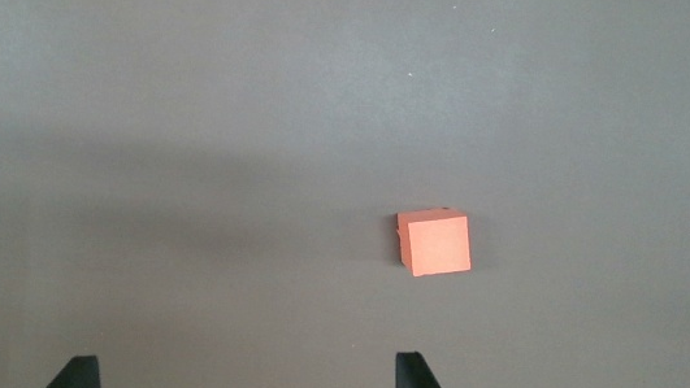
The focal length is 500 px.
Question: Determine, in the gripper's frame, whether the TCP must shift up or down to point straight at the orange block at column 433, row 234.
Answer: Down

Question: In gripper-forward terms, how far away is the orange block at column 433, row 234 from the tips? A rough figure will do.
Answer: 35 cm

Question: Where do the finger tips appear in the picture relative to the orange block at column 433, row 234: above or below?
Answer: Below

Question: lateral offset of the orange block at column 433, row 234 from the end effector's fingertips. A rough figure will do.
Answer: Right: 17 cm

